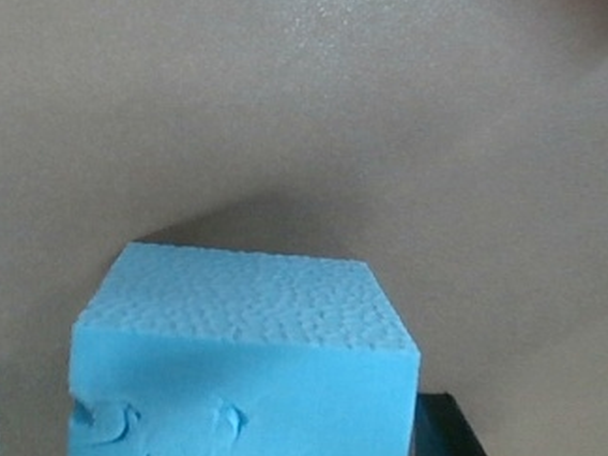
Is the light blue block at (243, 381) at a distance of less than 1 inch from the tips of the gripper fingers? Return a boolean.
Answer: false
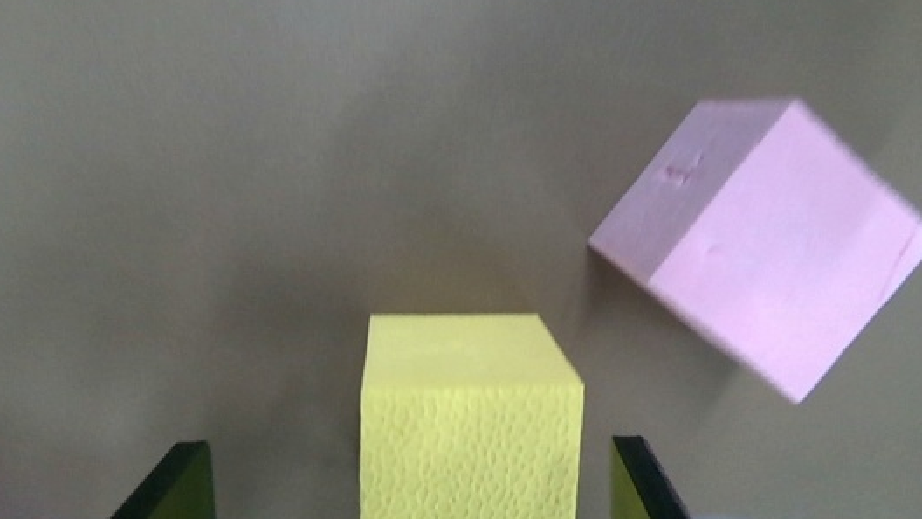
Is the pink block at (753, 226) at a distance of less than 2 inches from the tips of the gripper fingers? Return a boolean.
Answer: false
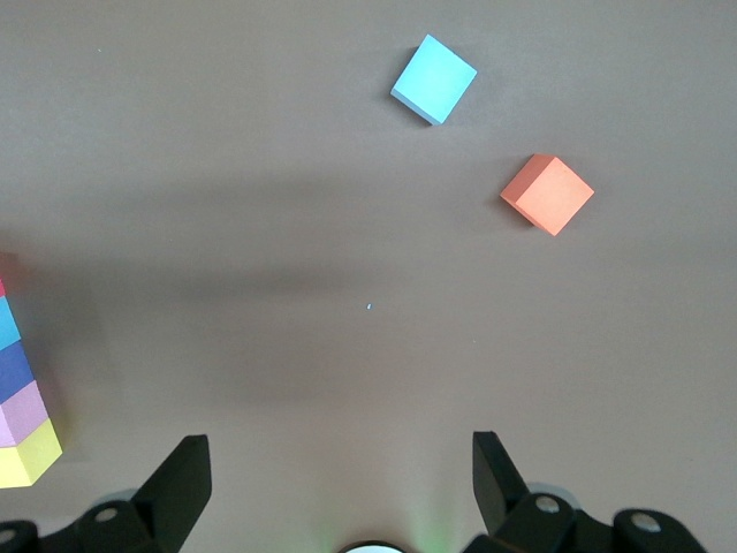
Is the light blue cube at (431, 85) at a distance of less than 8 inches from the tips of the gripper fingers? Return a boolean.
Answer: false
